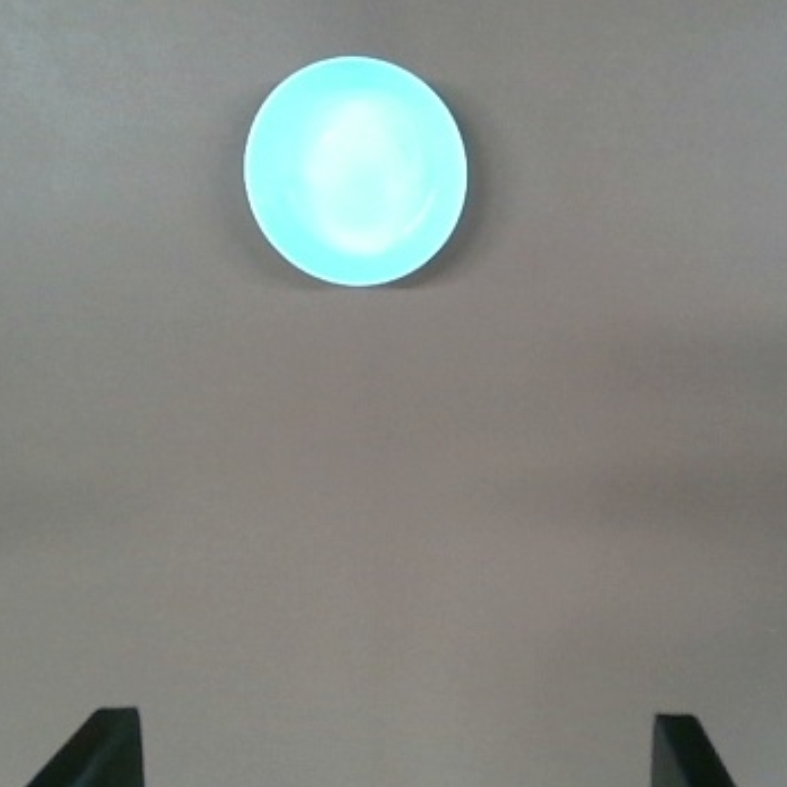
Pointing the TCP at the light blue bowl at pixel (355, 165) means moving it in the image up.
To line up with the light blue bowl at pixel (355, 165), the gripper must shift left.
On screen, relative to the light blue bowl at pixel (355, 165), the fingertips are lower.
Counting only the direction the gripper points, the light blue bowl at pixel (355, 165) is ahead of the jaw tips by 36.6 cm.
